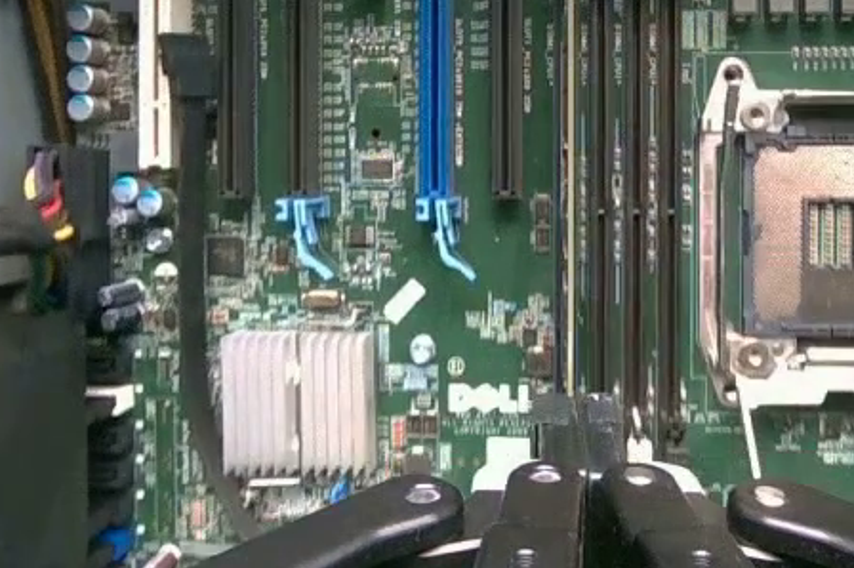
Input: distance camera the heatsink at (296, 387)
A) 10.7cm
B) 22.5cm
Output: B
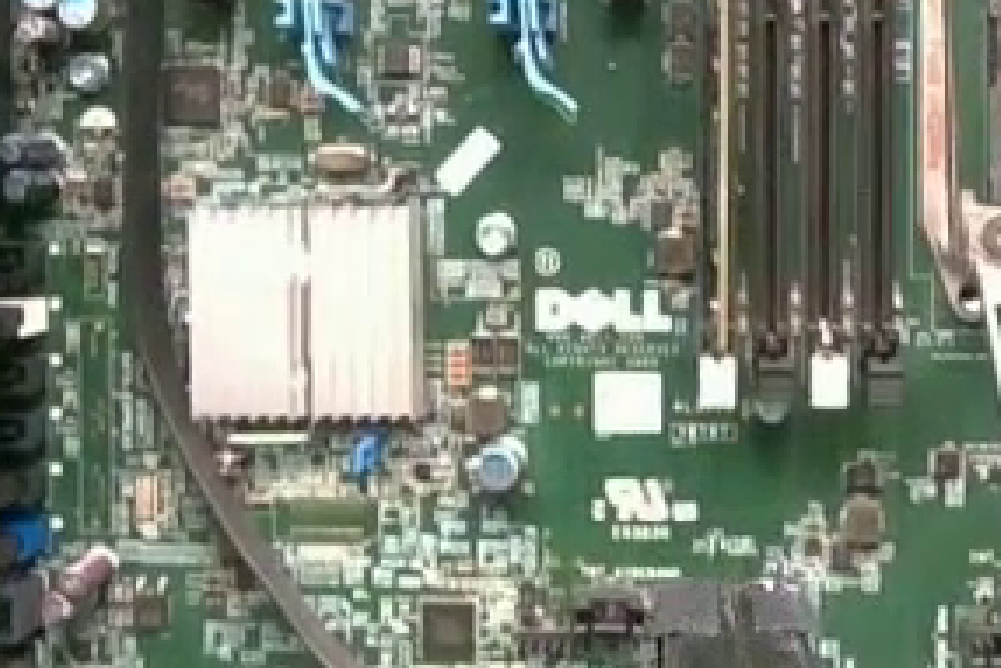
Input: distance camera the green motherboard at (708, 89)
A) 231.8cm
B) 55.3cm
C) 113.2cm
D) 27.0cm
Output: D
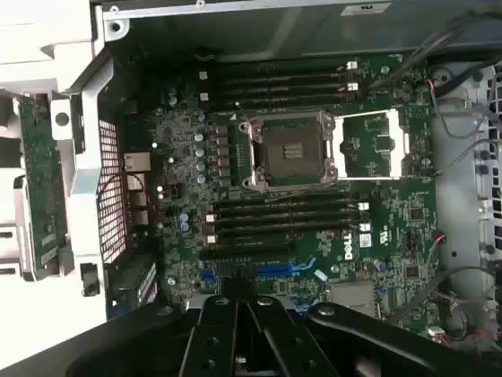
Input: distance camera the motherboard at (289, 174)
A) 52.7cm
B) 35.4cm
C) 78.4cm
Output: B
